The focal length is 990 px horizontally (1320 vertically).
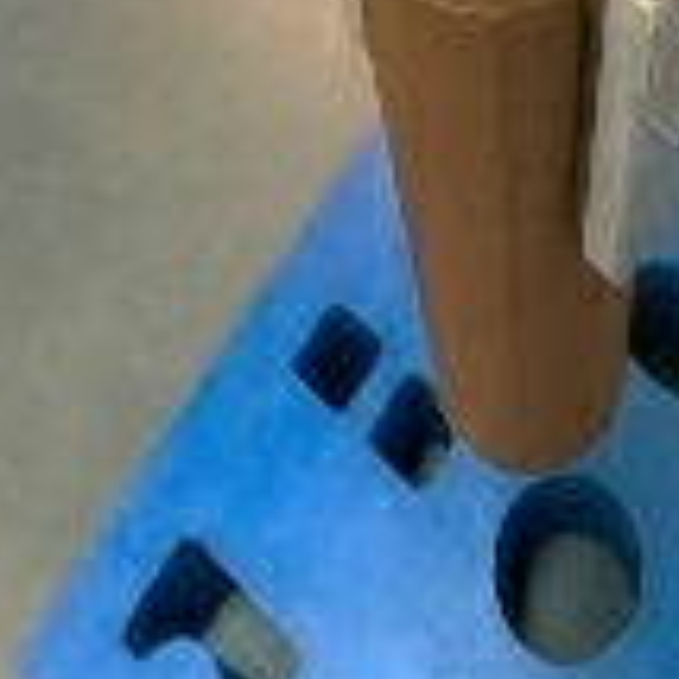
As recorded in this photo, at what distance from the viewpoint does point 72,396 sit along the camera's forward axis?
1.324 ft

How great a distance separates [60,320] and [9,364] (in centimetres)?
2.3

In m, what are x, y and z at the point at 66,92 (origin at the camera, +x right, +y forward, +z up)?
(-0.121, 0.459, 0.084)

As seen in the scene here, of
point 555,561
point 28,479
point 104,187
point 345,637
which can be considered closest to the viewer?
point 345,637

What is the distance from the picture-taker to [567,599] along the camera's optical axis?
0.320m

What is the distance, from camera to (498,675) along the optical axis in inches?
10.88

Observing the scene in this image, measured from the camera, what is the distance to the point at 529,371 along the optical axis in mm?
162

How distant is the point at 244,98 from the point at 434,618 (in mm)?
215

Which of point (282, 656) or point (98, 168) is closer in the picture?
point (282, 656)

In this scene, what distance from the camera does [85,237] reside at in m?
0.429

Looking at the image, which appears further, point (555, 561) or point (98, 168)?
point (98, 168)

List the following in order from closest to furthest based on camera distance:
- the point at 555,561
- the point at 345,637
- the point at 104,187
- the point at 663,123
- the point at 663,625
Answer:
the point at 663,123
the point at 663,625
the point at 345,637
the point at 555,561
the point at 104,187

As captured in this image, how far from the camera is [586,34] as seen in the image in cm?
11.1

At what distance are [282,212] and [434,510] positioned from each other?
0.484 ft

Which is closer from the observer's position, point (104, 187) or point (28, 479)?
point (28, 479)

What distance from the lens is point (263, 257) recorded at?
1.331ft

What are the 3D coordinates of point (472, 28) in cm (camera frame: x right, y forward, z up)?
(1.5, 10.7, 2.6)

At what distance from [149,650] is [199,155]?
17.0 cm

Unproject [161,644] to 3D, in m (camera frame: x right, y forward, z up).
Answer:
(-0.056, 0.330, -0.074)

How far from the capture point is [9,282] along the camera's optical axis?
430 mm

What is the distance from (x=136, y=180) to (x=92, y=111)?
0.039 m

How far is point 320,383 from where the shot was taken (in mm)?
340

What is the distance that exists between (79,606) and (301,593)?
0.069m
